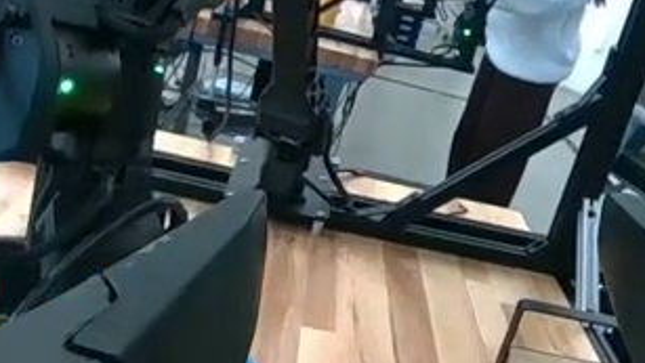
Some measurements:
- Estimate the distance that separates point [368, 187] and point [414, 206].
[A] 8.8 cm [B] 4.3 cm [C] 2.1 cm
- A
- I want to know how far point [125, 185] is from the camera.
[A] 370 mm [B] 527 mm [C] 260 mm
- A
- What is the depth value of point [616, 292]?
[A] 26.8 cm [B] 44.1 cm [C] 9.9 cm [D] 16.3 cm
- C
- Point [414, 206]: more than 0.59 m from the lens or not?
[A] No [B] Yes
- B
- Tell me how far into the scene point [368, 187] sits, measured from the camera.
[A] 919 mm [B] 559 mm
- A
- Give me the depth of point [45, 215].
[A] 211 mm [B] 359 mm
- B
